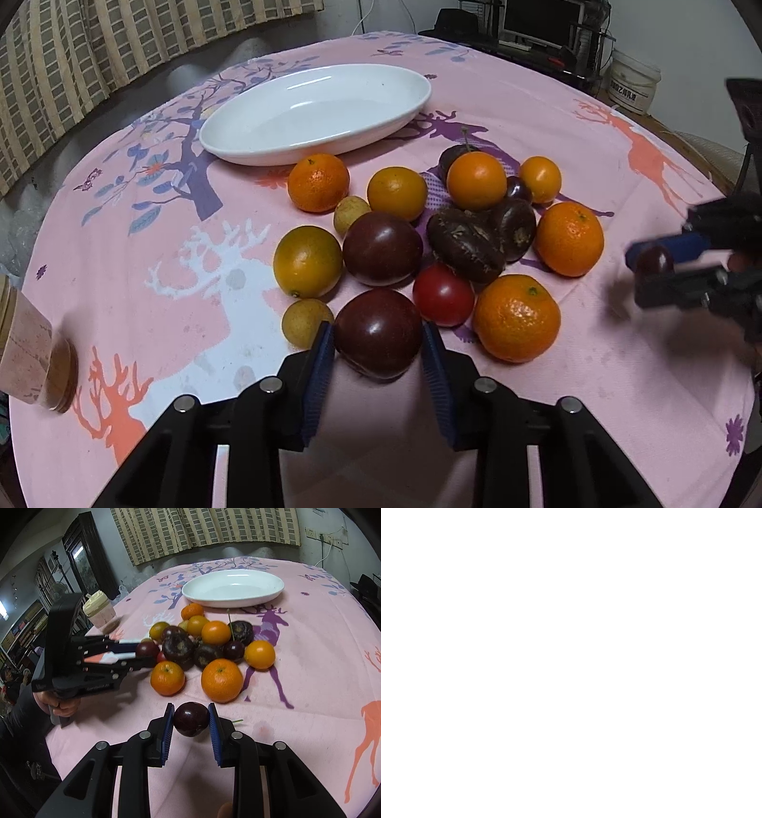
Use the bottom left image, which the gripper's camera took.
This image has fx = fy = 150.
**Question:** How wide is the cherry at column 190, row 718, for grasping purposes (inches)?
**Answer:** about 1.2 inches

